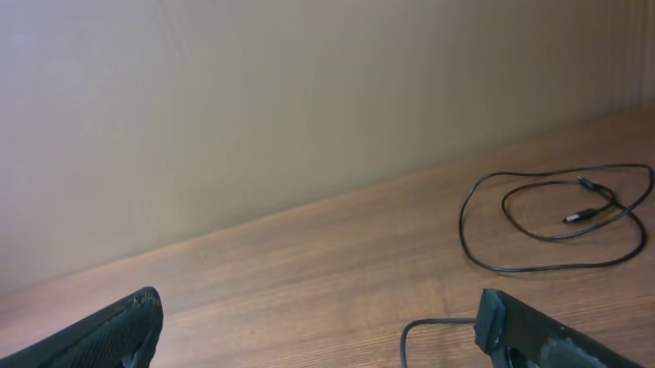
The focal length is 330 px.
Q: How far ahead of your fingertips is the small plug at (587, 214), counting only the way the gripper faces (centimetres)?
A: 25.2 centimetres
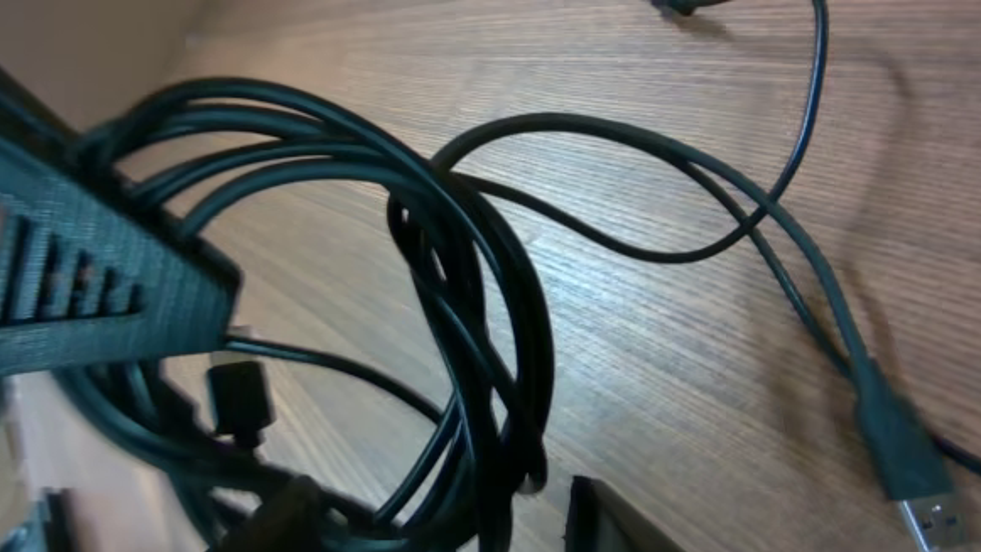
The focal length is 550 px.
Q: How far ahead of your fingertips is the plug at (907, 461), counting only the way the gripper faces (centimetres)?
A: 4.1 centimetres
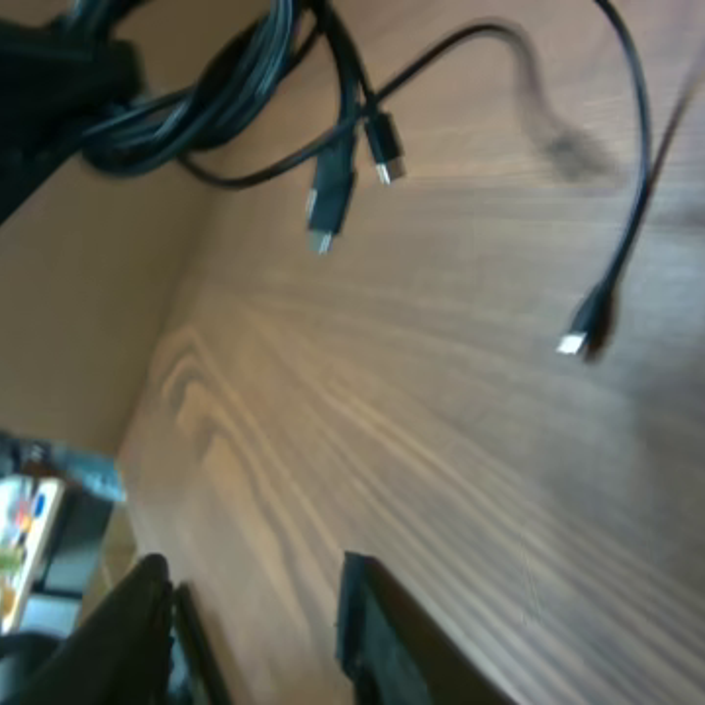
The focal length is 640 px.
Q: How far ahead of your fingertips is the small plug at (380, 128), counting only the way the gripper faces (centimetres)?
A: 14.3 centimetres
